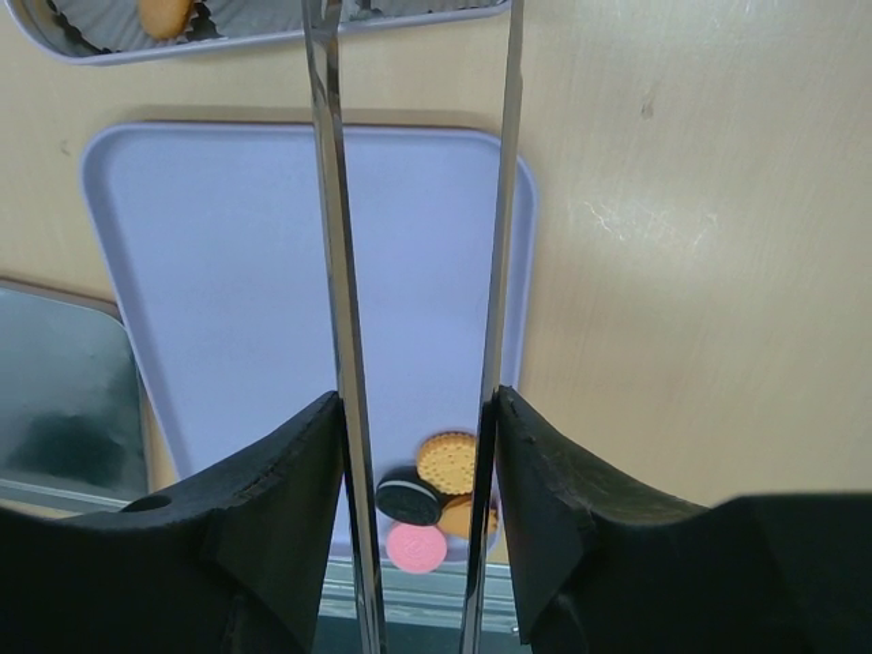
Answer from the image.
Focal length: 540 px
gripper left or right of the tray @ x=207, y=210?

right

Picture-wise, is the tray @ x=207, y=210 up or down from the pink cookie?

up

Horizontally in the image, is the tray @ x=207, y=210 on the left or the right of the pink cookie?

left

